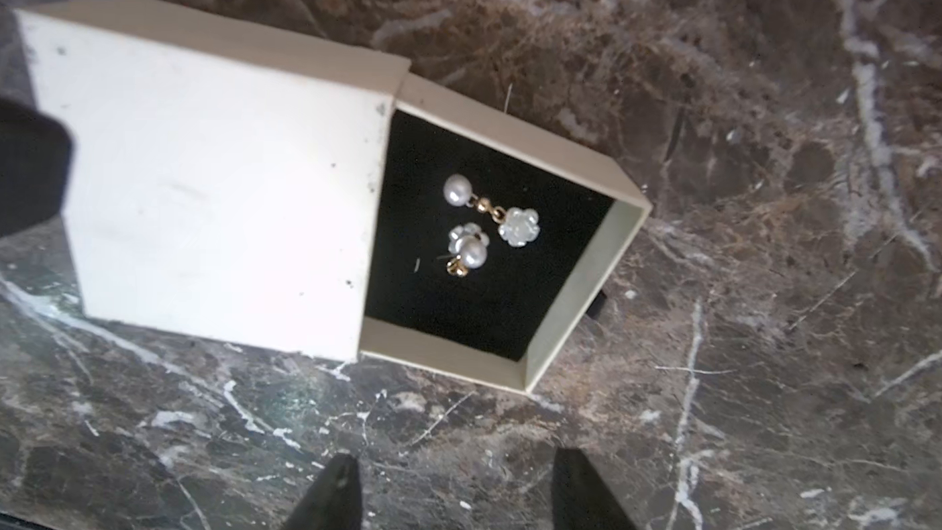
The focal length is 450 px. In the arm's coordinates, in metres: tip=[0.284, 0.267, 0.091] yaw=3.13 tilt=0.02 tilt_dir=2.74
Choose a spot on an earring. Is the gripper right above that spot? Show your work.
Earring: at (518, 220)
Where the gripper would land: (455, 262)
Error right in the image ≈ 0.019 m
Error up in the image ≈ 0.028 m
Image right, in the arm's axes = (cos(yaw), sin(yaw)) = (cos(3.13), sin(3.13)) = (-1.000, 0.012)
Image up, in the arm's axes = (-sin(yaw), cos(yaw)) = (-0.012, -1.000)
Move = error right × image right + error up × image up = 0.019 × (-1.000, 0.012) + 0.028 × (-0.012, -1.000) = (-0.019, -0.028) m
Target = tip + move = (0.284, 0.267) + (-0.019, -0.028) = (0.265, 0.239) m
Distance to move = √((-0.019)² + (-0.028)²) = 0.034 m
Lined up (within 0.02 m)? 0.034 ≥ 0.02, so no
